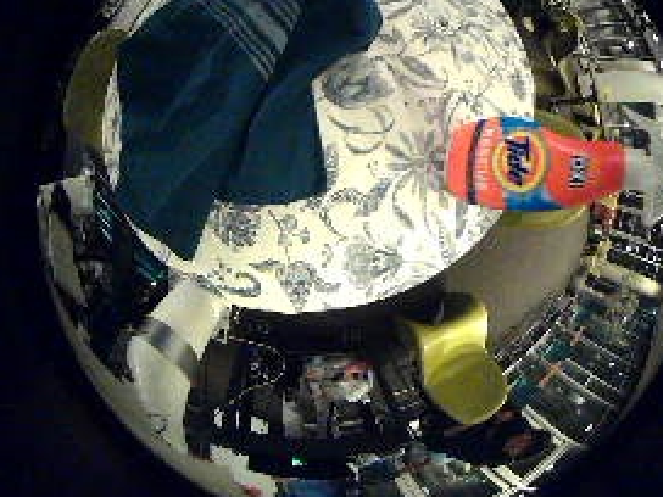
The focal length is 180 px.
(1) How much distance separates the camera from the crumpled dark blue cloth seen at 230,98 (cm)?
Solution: 13.1 centimeters
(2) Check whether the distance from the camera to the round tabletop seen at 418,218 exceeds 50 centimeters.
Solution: No
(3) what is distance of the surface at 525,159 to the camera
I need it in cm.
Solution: 9.1 centimeters
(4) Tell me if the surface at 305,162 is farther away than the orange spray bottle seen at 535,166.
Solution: Yes
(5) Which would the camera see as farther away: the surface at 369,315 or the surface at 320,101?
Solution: The surface at 369,315
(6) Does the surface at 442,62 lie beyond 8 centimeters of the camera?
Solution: Yes
